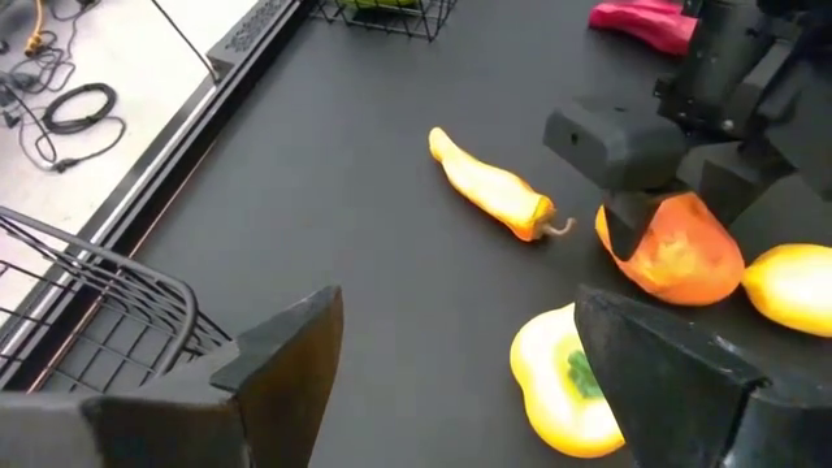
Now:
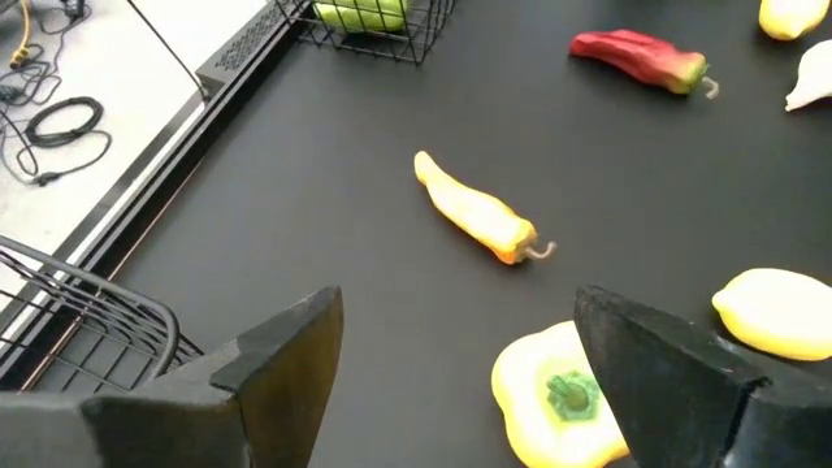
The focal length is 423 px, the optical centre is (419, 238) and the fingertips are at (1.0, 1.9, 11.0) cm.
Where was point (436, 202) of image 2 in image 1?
[451, 178]
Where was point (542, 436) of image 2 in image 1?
[562, 413]
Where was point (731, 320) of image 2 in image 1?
[761, 298]
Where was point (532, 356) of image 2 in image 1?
[552, 333]
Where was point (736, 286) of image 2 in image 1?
[766, 262]
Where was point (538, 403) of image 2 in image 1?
[559, 380]
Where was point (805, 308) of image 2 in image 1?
out of view
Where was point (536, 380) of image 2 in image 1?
[556, 356]
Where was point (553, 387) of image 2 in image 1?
[575, 363]
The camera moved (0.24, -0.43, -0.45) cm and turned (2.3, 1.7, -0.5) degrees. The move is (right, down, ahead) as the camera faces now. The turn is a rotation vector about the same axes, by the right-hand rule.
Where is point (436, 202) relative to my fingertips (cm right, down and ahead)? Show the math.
Same point in image 1: (451, 178)
Lens distortion: small
With the camera's turn undone = (451, 178) rotated by (-2.3, -1.7, 0.5) degrees = (439, 196)
Disparity in y = 196 - 202 = -6 px, too small to triangulate
Estimated depth ≈ 33.6 cm
Right of the camera = (x - centre x) × depth / focal length = (436 - 419) × 33.6 / 423 = 1.4 cm
Down from the camera = (y - centre y) × depth / focal length = (202 - 238) × 33.6 / 423 = -2.9 cm
From the fingertips = (right, down, depth) - fingertips = (1.4, -2.9, 33.6) - (1.0, 1.9, 11.0) = (0.4, -4.8, 22.6) cm
Would closing now pinch that exact spot? no
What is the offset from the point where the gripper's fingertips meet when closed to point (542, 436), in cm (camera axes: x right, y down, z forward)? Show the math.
Same point in image 1: (562, 413)
Lens distortion: small
With the camera's turn undone = (562, 413) rotated by (-2.3, -1.7, 0.5) degrees = (549, 433)
Disparity in x = 549 - 542 = 7 px, too small to triangulate
Estimated depth ≈ 20.6 cm
Right of the camera = (x - centre x) × depth / focal length = (542 - 419) × 20.6 / 423 = 6.0 cm
Down from the camera = (y - centre y) × depth / focal length = (436 - 238) × 20.6 / 423 = 9.6 cm
From the fingertips = (right, down, depth) - fingertips = (6.0, 9.6, 20.6) - (1.0, 1.9, 11.0) = (5.0, 7.7, 9.6) cm
Would closing now pinch that exact spot? no
